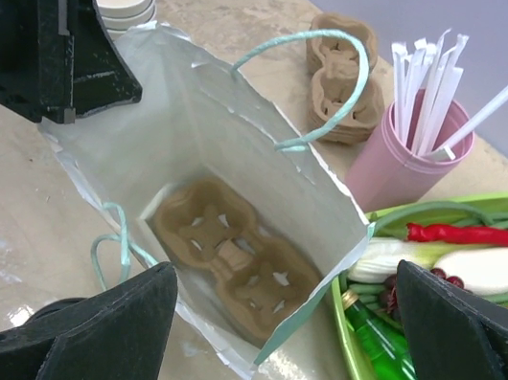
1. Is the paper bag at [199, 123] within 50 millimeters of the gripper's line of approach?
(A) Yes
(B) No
(B)
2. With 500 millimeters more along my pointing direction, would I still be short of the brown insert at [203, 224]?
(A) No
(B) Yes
(A)
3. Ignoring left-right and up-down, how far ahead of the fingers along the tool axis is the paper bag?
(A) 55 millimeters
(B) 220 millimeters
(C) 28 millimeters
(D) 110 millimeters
(B)
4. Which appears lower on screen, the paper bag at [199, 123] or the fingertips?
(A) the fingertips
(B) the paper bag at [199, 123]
(A)
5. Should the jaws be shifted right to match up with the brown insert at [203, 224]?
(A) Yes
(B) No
(B)
